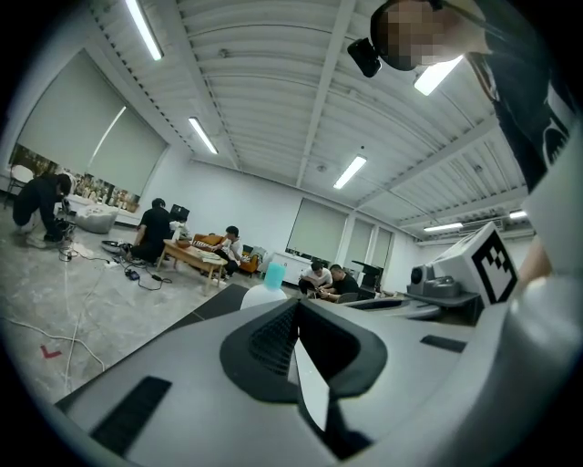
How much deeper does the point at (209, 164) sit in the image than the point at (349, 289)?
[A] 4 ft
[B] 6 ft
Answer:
B
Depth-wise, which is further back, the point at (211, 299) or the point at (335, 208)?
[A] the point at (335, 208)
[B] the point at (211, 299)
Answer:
A
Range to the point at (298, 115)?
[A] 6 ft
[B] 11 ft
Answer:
A
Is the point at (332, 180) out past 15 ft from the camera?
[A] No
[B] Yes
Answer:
A
